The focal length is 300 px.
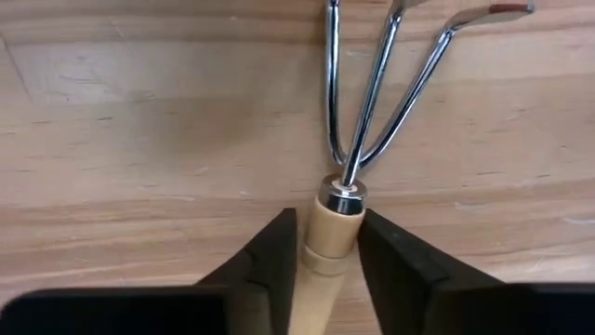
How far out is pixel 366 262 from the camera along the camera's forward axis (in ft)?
0.304

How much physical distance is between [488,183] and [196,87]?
3.89 inches

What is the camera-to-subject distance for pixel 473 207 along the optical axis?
0.104 metres

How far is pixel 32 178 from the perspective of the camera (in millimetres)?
102

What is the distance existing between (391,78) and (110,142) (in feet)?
0.297

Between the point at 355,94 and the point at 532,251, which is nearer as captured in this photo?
the point at 355,94

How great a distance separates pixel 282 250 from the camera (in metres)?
0.072

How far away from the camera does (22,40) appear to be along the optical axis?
0.084 m

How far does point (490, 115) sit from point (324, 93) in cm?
5.1

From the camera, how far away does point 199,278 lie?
120mm

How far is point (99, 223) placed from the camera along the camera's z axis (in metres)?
0.110

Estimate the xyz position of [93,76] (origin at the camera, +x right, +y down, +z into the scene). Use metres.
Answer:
(-0.062, -0.027, 0.088)

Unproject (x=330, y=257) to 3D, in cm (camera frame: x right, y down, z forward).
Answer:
(0.9, 3.0, 9.9)

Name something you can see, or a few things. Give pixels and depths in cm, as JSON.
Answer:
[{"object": "wooden-handled rake", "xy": [372, 85], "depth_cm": 8.8}]

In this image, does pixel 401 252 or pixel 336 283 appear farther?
pixel 336 283

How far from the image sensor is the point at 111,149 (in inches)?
3.83

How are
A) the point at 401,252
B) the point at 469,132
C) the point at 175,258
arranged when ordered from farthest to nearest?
the point at 175,258, the point at 469,132, the point at 401,252

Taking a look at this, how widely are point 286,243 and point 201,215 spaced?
4.4 cm
